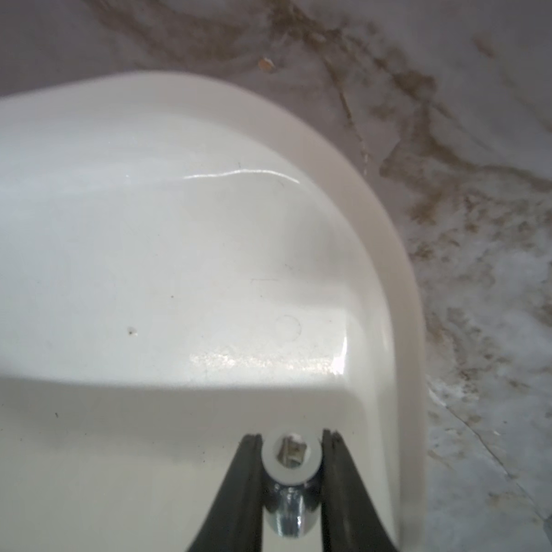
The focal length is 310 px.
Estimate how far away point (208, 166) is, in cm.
11.5
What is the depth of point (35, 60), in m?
0.119
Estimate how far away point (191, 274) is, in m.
0.134
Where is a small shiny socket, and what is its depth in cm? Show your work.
Position in the image: (279, 453)
Edge pixels: (264, 484), (320, 484)
Size in pixels = 320 − 264 = 56 px
Real size ≈ 1.4 cm
Distance = focal length × real size / size in pixels = 310 × 1.4 / 56 = 7.8 cm
